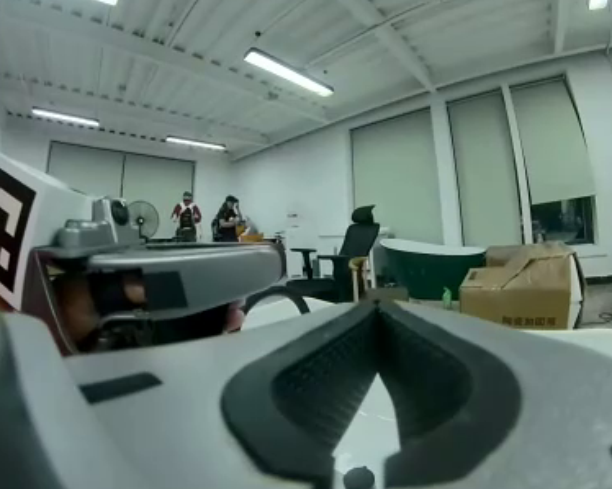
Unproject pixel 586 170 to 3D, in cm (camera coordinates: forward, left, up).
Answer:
(151.8, -304.3, 62.1)

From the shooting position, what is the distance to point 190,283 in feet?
0.395

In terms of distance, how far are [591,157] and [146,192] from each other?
7890mm

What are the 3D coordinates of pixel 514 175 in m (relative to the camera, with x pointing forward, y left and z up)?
(2.224, -2.515, 0.729)

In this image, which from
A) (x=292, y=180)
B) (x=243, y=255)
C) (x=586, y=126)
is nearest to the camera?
(x=243, y=255)

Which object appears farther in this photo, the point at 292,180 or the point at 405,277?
the point at 292,180

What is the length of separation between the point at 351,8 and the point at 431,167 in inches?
92.68

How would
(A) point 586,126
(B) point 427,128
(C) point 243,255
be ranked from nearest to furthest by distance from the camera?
1. (C) point 243,255
2. (A) point 586,126
3. (B) point 427,128

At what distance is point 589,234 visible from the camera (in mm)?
1653

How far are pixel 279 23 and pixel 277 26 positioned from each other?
0.180 ft

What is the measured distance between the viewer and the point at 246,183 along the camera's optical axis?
5844mm

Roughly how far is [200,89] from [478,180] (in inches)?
171.99

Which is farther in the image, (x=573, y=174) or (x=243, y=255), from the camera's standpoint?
(x=573, y=174)

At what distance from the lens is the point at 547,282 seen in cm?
109.5

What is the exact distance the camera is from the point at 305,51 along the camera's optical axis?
94.87 inches

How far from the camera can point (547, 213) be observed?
1.997 metres

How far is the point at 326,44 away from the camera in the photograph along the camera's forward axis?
2253 mm

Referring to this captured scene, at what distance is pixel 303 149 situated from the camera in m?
4.894

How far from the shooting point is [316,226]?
4731mm

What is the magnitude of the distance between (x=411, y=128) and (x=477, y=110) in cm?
104.3

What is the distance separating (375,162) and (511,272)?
2.886m

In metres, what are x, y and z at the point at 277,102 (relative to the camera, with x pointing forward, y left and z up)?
(3.442, 0.535, 2.124)

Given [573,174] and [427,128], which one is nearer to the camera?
[573,174]
